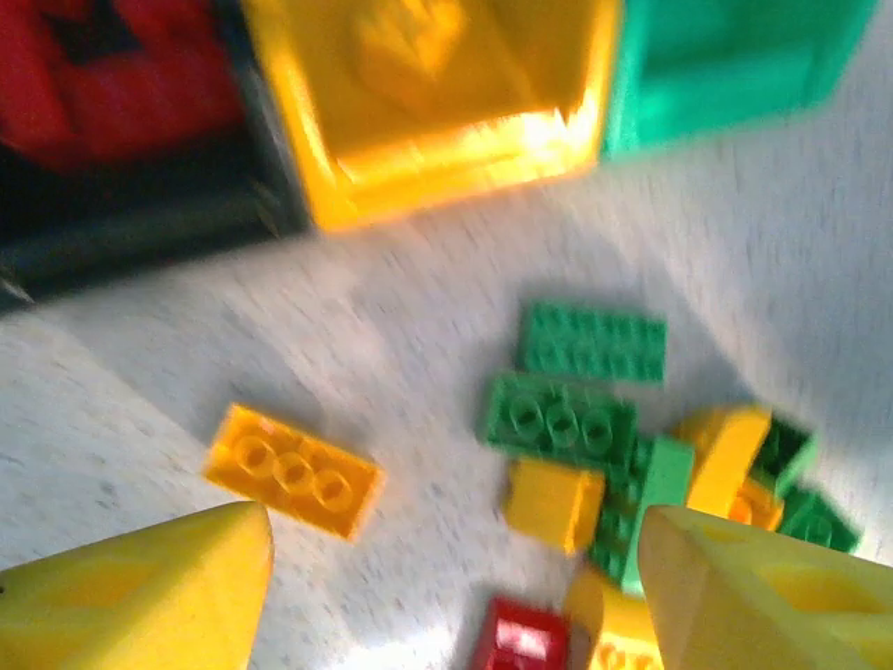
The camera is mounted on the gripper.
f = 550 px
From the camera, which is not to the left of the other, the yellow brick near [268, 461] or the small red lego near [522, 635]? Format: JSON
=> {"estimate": "the small red lego"}
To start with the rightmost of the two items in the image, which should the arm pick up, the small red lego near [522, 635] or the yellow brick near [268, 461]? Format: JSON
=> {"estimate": "the small red lego"}
